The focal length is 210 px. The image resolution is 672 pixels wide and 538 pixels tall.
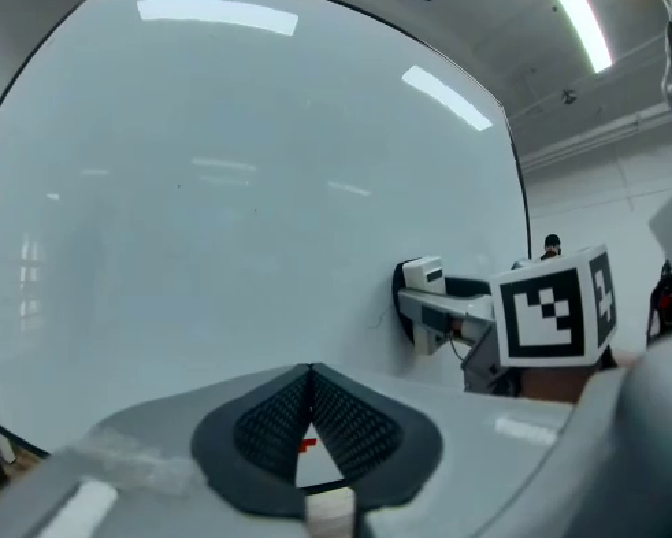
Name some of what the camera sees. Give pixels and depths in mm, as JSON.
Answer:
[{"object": "whiteboard", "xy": [204, 232], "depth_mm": 173}]

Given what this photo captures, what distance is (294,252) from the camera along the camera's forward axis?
0.706 ft

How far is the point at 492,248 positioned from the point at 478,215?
8.4 centimetres

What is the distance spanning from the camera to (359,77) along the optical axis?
10.13 inches

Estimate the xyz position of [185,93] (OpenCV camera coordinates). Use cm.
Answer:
(-16.8, -20.6, 15.2)

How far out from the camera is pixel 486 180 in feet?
1.372

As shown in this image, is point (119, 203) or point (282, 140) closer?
point (119, 203)

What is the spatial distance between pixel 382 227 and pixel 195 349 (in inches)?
10.18

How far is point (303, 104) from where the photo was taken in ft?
0.712

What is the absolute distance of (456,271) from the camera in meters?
0.341

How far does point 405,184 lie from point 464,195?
0.544 feet

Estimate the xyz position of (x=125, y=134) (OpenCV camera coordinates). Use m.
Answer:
(-0.222, -0.145, 0.125)

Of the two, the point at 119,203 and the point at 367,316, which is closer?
the point at 119,203

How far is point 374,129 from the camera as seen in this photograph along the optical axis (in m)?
0.266

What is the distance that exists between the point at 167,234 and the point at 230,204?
7.0 cm

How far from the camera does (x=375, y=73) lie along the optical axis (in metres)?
0.274

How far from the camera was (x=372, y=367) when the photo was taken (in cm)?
26.5
